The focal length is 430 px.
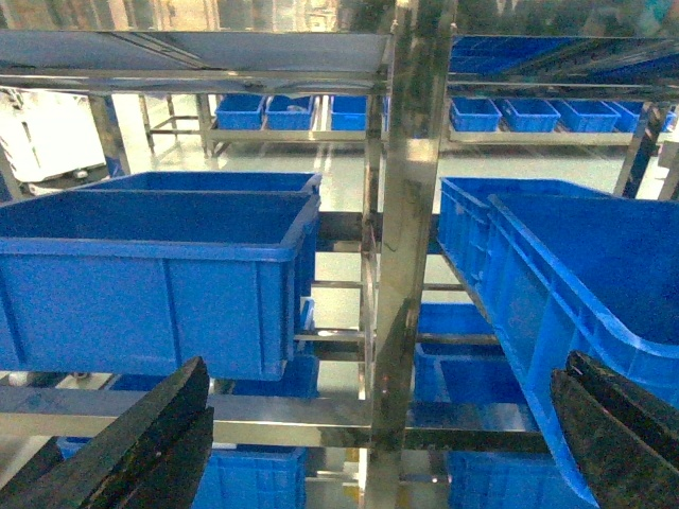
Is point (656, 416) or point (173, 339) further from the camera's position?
point (173, 339)

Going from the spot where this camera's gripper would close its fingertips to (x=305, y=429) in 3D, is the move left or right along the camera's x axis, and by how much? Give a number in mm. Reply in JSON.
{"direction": "left", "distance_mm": 57}

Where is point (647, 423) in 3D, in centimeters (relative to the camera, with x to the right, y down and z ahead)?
(5.2, 2.8, 7.5)

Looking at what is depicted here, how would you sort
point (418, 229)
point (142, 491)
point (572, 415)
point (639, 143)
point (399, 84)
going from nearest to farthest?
point (142, 491), point (572, 415), point (399, 84), point (418, 229), point (639, 143)

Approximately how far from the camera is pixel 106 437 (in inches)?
2.84

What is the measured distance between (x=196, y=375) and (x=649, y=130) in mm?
1240

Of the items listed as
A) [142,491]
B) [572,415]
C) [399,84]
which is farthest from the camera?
[399,84]

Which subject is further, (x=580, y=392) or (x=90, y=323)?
(x=90, y=323)

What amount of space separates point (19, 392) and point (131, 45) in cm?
41.3

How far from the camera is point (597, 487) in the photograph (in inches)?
3.59

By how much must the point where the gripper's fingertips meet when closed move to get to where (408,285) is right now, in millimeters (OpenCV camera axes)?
(43, -4, 268)

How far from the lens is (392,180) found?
0.321m

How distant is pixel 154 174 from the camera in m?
1.085

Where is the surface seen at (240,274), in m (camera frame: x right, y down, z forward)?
(-0.116, 0.010, 0.460)

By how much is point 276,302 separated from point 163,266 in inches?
4.93

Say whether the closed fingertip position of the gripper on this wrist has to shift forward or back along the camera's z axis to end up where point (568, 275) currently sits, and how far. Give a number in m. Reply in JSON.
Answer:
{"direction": "forward", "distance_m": 0.291}

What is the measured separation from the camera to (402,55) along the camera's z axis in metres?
0.277

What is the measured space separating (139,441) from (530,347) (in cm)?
48.3

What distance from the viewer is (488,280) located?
0.661 metres

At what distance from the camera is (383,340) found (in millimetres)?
400

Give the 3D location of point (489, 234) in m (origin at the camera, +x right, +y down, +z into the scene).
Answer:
(0.213, -0.045, 0.650)

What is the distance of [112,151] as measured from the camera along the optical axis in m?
1.056

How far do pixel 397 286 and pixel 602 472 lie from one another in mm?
283

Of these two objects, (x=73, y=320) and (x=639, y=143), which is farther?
(x=639, y=143)

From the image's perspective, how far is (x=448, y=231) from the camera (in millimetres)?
996

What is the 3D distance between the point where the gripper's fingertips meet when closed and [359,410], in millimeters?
407

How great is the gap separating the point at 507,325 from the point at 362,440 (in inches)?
9.83
